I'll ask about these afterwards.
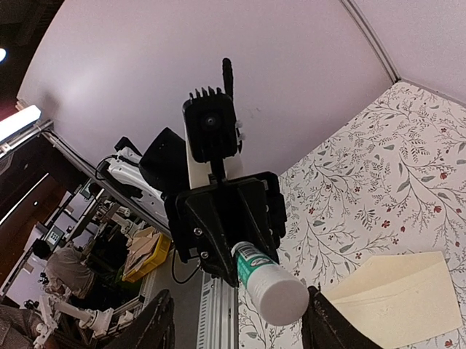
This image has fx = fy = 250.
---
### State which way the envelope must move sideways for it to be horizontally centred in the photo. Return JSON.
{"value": "left"}

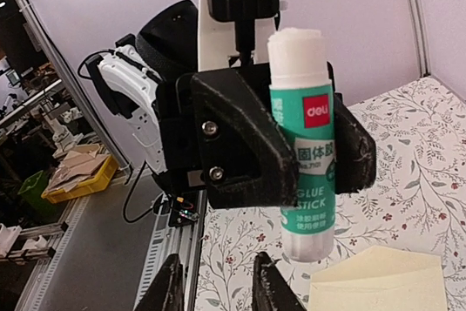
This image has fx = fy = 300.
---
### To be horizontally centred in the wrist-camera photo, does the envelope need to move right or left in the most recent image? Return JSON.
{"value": "left"}

